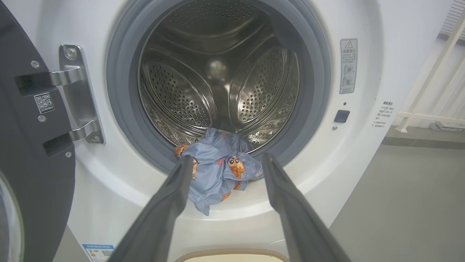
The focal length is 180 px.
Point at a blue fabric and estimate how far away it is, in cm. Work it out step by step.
Position in the image: (226, 167)
Edge pixels: (198, 141), (232, 190)
Span in the image = √((232 − 198)² + (190 − 141)²) = 60 px
Physical span ≈ 10.7 cm
Depth = focal length × physical span / span in the image = 180 × 10.7 / 60 = 32.1 cm
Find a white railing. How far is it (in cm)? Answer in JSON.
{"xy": [412, 114], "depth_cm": 131.2}
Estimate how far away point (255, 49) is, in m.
0.56
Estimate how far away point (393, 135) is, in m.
1.29
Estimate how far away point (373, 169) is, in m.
1.02
